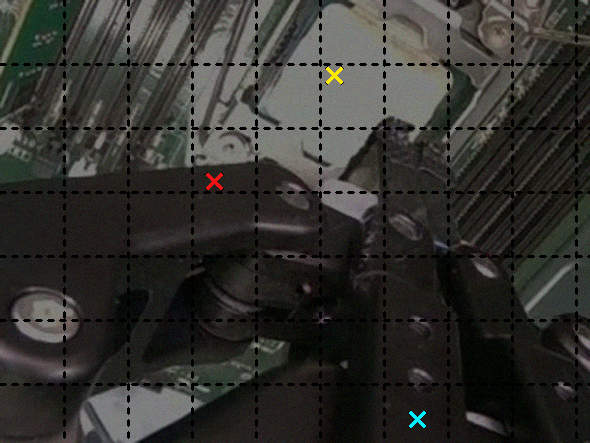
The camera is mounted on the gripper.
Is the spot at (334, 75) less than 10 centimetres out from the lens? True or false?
false
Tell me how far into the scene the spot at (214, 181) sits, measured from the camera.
~10.7 centimetres
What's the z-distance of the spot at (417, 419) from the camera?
~7.6 centimetres
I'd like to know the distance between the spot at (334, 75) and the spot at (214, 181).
~10.8 centimetres
